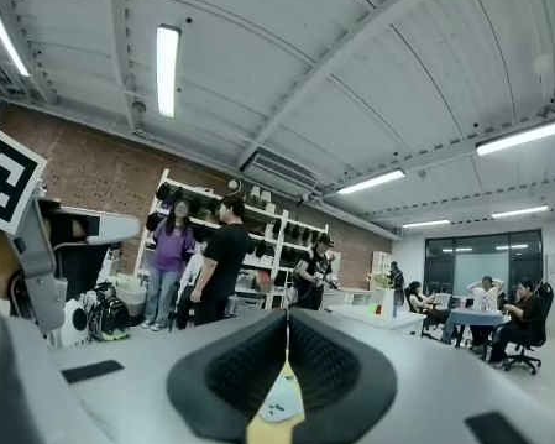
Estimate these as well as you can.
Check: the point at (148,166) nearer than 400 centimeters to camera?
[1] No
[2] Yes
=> [2] Yes
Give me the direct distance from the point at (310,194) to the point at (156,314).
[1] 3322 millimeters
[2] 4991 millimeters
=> [1] 3322 millimeters
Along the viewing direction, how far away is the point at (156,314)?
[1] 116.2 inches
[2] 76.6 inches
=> [2] 76.6 inches
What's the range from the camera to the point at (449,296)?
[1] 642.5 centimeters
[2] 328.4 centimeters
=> [2] 328.4 centimeters
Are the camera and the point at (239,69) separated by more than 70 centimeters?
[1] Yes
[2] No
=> [1] Yes
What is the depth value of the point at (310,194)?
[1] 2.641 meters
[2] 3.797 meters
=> [2] 3.797 meters
